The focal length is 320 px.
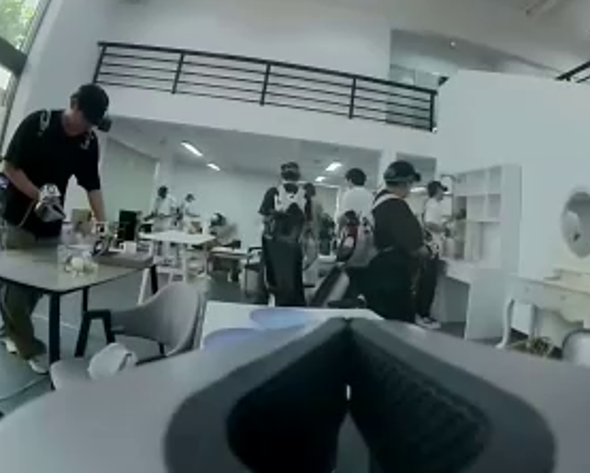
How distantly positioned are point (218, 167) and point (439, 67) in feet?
17.325

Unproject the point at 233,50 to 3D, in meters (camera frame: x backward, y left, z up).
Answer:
(-4.808, 1.125, 3.076)

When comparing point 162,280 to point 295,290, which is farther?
point 162,280

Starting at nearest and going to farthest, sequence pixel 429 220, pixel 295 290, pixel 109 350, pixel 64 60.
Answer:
pixel 109 350 < pixel 295 290 < pixel 429 220 < pixel 64 60

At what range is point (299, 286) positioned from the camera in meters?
1.811

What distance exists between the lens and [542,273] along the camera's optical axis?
2576 millimetres

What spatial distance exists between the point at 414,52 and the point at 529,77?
3.561 metres

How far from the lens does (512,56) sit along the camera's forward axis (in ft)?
15.848

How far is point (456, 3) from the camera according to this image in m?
4.696

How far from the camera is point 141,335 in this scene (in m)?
1.373

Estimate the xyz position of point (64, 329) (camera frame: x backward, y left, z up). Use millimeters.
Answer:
(-2437, 1866, -821)

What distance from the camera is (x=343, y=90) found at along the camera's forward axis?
488.8cm

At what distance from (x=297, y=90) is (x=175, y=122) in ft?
6.643

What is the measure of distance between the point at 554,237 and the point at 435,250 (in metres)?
1.267

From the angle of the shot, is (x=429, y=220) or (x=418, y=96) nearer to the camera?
(x=429, y=220)

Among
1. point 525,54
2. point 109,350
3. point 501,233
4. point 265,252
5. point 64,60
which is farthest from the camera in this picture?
point 525,54

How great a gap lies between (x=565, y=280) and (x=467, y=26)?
5.280m

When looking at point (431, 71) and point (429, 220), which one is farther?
point (431, 71)

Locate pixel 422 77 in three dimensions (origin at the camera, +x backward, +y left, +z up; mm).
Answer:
(-5878, -2698, 3313)

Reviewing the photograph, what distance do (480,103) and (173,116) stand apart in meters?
4.583

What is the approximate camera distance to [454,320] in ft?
11.432

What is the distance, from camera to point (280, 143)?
5295 millimetres

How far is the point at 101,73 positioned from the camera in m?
4.768
